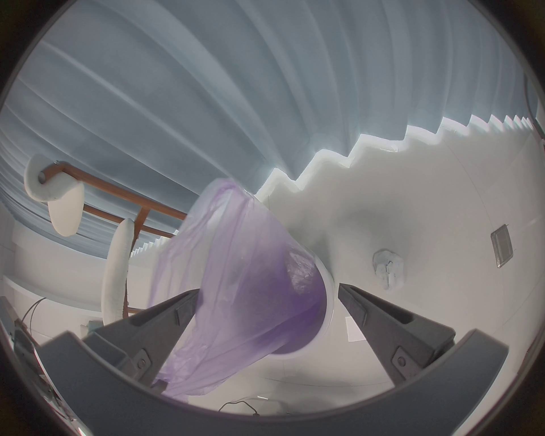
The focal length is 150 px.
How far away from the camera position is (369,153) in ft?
1.53

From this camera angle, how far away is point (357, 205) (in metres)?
0.44

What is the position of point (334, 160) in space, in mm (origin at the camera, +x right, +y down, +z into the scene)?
(245, -227, 527)

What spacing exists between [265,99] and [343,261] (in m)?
0.51

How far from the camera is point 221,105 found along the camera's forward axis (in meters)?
0.34

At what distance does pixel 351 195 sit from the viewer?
1.495 feet

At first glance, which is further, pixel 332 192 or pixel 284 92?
pixel 332 192

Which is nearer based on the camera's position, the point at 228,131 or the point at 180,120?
the point at 180,120

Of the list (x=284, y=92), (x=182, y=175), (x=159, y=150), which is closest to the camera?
(x=284, y=92)

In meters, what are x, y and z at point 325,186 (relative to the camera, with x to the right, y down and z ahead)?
(0.193, -0.115, 0.509)

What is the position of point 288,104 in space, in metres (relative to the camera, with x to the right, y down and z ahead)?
(0.048, -0.322, 0.348)

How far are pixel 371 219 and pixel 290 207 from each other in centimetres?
28.1

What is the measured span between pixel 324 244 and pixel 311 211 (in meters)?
0.12

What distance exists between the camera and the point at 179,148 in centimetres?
40.4

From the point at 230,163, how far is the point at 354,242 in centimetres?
49.7

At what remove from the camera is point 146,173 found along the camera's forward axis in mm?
417

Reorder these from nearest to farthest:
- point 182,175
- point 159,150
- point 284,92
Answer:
point 284,92, point 159,150, point 182,175

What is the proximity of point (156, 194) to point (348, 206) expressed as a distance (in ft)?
2.37

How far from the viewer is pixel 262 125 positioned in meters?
0.38

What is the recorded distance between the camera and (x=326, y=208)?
0.48m

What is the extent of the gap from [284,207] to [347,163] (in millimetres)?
295

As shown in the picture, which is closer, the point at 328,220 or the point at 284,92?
the point at 284,92

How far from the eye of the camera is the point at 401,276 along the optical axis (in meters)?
0.31
